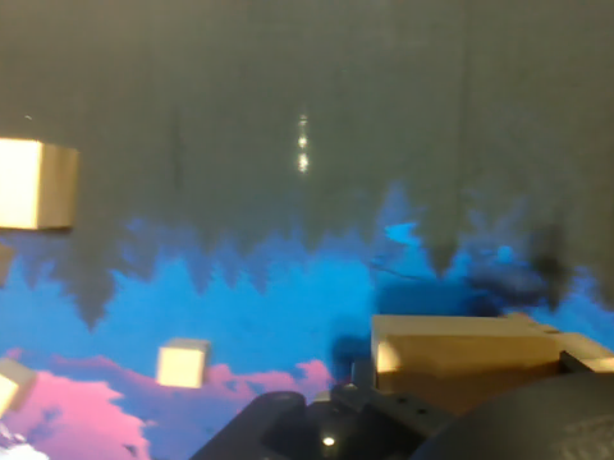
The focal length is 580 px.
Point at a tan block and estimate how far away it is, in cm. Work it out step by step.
Location: (184, 352)
Edge pixels: (159, 360), (206, 365)
Apparent size = √((206 − 159)² + (365 − 360)²) = 47 px
Actual size ≈ 3.5 cm
Distance = focal length × actual size ÷ apparent size = 580 × 3.5 ÷ 47 = 43.2 cm
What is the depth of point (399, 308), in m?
0.474
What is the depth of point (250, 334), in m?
0.469
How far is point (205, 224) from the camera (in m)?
0.462
